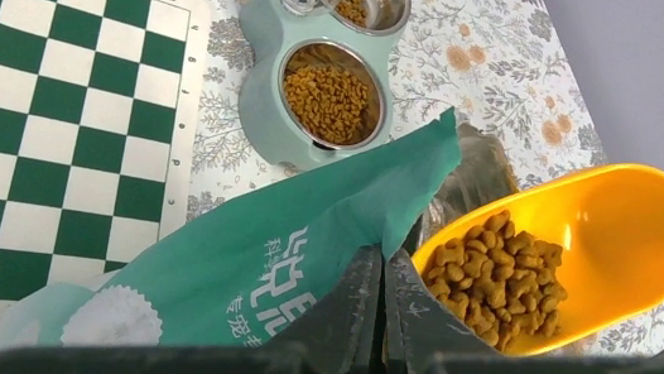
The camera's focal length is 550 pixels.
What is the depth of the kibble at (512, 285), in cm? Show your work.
Real size: about 4.9 cm
Edges: (461, 239), (558, 326)
Apparent size = sqrt((558 - 461)^2 + (326 - 239)^2) = 130 px
Distance = focal length * real size / apparent size = 550 * 4.9 / 130 = 20.7 cm
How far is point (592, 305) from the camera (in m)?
0.210
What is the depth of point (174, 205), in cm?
47.4
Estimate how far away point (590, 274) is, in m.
0.220
